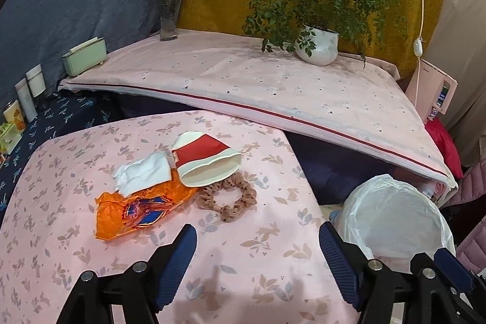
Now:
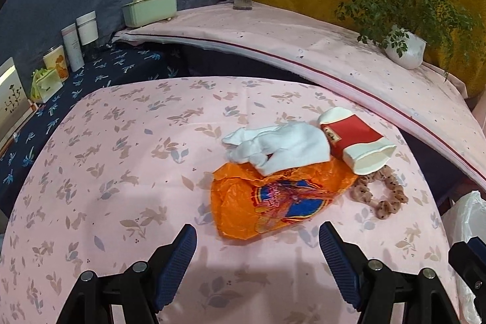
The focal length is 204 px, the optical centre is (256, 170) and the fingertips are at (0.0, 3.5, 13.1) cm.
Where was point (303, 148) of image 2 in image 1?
[150, 173]
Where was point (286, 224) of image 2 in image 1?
[134, 229]
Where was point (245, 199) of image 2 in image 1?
[117, 215]
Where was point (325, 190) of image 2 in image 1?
[172, 202]
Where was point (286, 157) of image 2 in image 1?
[136, 183]
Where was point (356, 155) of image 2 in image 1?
[182, 172]
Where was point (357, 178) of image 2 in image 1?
[198, 190]
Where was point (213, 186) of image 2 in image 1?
[98, 208]
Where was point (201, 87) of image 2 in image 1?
[108, 133]
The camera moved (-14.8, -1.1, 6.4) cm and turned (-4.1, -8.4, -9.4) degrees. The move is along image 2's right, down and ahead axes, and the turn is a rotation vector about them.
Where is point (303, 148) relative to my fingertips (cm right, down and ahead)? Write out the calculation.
Same point in image 1: (150, 173)
Lens distortion: too large to triangulate
Estimated depth ~ 19.8 cm
Right of the camera ~ 4.7 cm
Down from the camera ~ -2.2 cm
From the fingertips = (right, down, depth) - fingertips = (4.7, -2.2, 19.8) - (0.0, 3.5, 13.1) = (4.7, -5.7, 6.7) cm
Is that point where the fingertips would close? no
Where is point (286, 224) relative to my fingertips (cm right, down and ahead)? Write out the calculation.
Same point in image 1: (134, 229)
Lens distortion: too large to triangulate
Estimated depth ~ 16.4 cm
Right of the camera ~ 2.5 cm
Down from the camera ~ 4.5 cm
From the fingertips = (right, down, depth) - fingertips = (2.5, 4.5, 16.4) - (0.0, 3.5, 13.1) = (2.5, 1.0, 3.3) cm
Is that point where the fingertips would close? no
